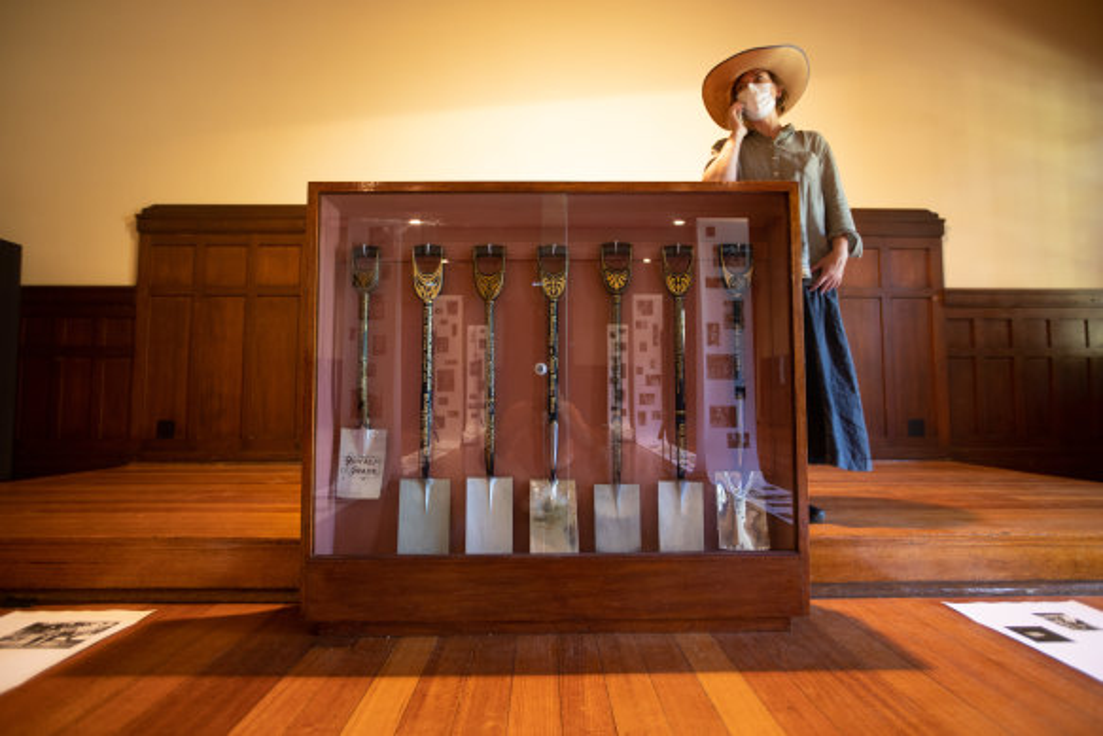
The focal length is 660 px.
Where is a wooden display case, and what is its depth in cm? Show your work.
Pixel: (583, 432)
Edges: (307, 409), (803, 402)
Apparent size = sqrt((803 - 307)^2 + (409 - 402)^2) = 496 px
Physical size: about 155.9 cm
Depth = focal length * physical size / apparent size = 660 * 155.9 / 496 = 207.4 cm
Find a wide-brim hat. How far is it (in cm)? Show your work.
Pixel: (752, 61)
Edges: (700, 93), (806, 59)
Apparent size = sqrt((806 - 700)^2 + (93 - 59)^2) = 111 px
Physical size: about 42.3 cm
Depth = focal length * physical size / apparent size = 660 * 42.3 / 111 = 251.5 cm
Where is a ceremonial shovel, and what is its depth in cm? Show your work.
Pixel: (617, 492)
Edges: (617, 243), (617, 549)
Apparent size = 549 - 243 = 306 px
Physical size: about 96.7 cm
Depth = focal length * physical size / apparent size = 660 * 96.7 / 306 = 208.6 cm
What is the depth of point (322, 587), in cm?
197.0
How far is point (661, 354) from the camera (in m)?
2.143
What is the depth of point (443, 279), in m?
2.135
